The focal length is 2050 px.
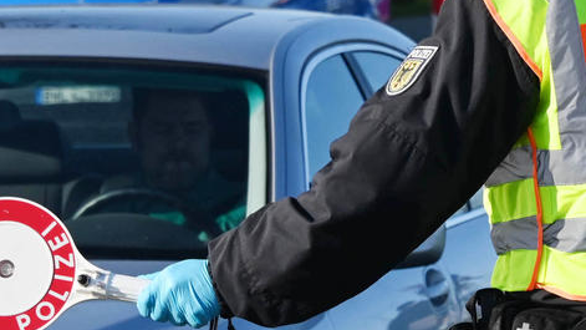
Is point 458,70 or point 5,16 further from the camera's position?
point 5,16

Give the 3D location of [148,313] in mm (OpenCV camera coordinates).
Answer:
(-203, 209, 2925)

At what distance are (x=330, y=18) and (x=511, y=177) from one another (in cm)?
228

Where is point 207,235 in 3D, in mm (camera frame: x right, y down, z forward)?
(-180, 149, 4343)

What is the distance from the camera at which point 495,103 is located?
270 cm

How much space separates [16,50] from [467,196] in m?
2.13

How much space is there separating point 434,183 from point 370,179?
9 centimetres

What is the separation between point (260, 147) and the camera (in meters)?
4.44

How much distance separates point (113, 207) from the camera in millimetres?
4464

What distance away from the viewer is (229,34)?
473cm

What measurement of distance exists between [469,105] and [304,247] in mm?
289

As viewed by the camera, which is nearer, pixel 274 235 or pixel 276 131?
pixel 274 235

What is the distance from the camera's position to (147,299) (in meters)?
2.90

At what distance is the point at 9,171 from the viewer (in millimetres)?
4630

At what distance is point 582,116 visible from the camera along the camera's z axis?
2721 mm

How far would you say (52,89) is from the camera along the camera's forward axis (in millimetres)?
4600

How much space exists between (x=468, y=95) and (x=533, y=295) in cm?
31

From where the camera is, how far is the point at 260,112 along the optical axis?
448 cm

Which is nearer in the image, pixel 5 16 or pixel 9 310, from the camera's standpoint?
pixel 9 310

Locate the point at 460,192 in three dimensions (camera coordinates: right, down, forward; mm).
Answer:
(224, 37, 2737)

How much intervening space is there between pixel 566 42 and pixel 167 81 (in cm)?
199
